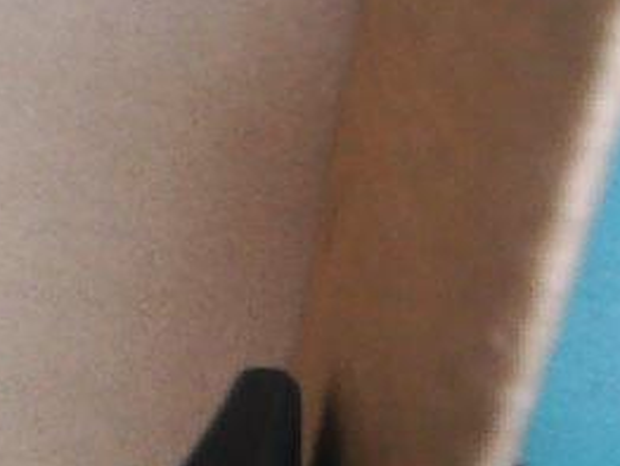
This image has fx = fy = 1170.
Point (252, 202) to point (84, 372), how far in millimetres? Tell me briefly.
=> Approximately 39 millimeters.
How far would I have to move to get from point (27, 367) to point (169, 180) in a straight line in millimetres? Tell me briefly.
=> About 39 millimeters apart.
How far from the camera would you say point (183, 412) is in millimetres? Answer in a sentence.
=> The depth is 186 millimeters.
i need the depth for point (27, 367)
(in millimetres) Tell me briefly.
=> 186 millimeters or so.
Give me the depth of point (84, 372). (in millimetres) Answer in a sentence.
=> It's about 186 millimeters away.
